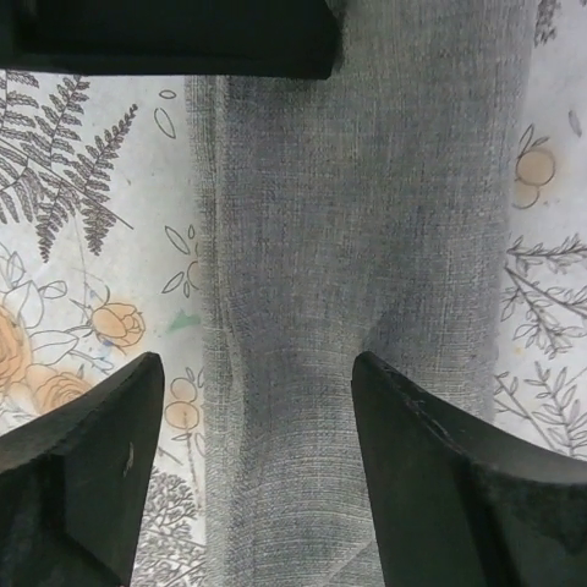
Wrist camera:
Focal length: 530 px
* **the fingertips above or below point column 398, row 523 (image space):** above
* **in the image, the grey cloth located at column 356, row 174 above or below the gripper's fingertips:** above
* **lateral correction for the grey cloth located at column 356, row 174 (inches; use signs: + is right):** 1.1
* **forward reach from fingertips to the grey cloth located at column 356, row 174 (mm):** 39
